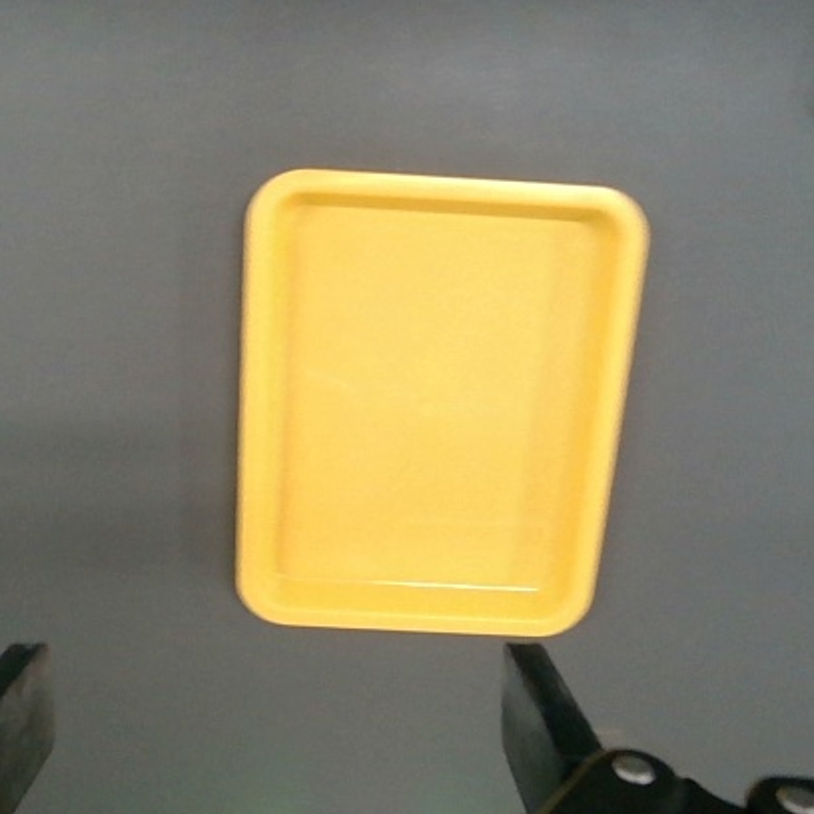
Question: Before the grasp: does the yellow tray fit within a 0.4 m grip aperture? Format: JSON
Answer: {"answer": true}

